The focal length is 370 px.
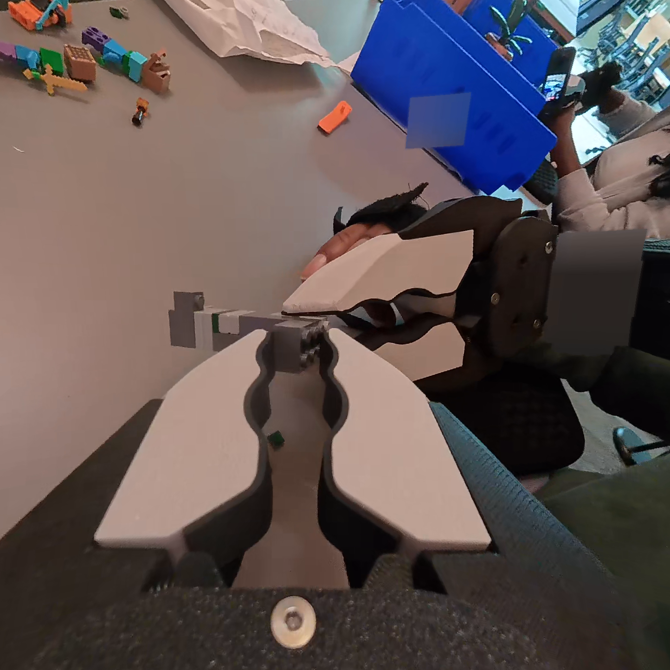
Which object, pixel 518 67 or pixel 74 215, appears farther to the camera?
pixel 518 67

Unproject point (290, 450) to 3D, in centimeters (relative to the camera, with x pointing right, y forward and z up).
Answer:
(-2.9, 21.8, -7.1)

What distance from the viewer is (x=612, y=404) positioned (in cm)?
38.9

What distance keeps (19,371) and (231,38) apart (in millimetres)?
365

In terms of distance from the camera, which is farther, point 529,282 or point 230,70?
point 230,70

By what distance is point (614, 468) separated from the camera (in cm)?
166.5

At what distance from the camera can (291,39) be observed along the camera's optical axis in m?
0.433

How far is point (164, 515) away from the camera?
0.061m

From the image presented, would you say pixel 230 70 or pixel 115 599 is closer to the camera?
pixel 115 599

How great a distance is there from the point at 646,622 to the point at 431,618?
24.0 centimetres

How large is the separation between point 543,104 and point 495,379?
0.557m

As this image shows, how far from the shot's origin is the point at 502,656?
0.045 metres

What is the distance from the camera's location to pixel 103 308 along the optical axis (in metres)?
0.200

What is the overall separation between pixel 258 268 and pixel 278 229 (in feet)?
0.165

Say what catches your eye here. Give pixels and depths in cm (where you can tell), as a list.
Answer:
- small grey sub-assembly [290,345]: 12.7 cm
- blue bin [457,78]

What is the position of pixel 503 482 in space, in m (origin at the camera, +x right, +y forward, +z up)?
(0.033, 0.075, -0.030)

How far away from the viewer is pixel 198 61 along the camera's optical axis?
373mm

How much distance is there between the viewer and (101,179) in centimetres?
24.4
